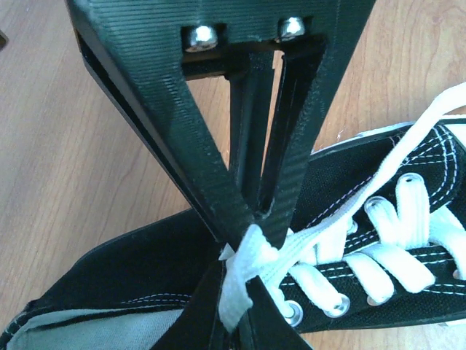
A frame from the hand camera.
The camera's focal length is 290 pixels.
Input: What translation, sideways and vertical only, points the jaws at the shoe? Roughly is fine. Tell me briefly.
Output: I'd say 51 mm to the right and 1 mm up.
